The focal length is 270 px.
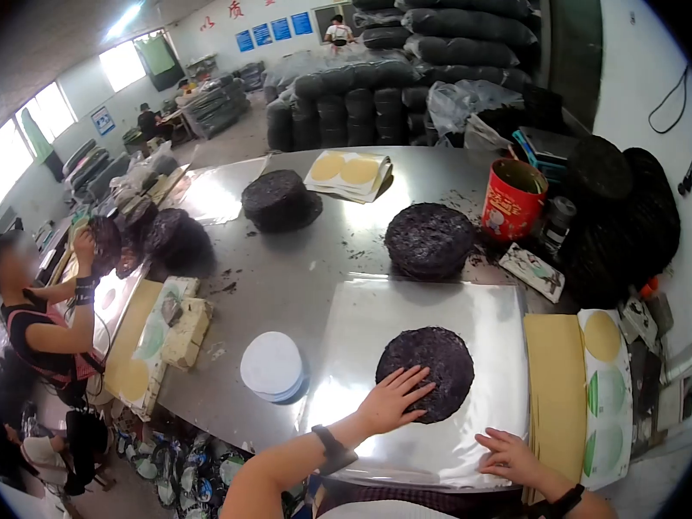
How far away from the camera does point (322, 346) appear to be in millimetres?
564

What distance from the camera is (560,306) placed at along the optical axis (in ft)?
1.643

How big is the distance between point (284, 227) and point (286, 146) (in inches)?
54.62

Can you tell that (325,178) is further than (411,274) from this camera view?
Yes

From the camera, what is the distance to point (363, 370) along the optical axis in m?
0.507

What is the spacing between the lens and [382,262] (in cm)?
69.8

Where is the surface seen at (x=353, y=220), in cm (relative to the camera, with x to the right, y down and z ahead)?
(2.2, -12.0, 81.2)

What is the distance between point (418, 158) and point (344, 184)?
14.30 inches

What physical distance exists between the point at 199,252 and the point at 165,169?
1057 millimetres

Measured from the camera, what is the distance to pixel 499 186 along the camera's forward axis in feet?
1.883

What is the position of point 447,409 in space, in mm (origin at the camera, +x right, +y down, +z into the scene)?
(197, 286, 424)

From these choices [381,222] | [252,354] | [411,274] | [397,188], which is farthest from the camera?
[397,188]

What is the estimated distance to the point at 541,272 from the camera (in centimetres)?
55.8

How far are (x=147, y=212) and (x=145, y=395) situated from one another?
34.03 inches

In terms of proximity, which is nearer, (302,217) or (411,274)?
(411,274)

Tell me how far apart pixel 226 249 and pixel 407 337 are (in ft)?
2.125

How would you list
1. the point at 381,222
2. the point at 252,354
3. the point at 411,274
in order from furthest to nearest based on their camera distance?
1. the point at 381,222
2. the point at 411,274
3. the point at 252,354

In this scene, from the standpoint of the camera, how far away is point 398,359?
515mm

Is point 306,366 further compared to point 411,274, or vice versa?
point 411,274

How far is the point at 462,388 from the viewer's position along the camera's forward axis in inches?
17.33

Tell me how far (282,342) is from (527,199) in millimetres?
693

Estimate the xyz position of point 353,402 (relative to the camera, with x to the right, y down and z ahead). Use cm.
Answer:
(1.6, 28.1, 46.9)

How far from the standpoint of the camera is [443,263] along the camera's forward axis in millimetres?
557
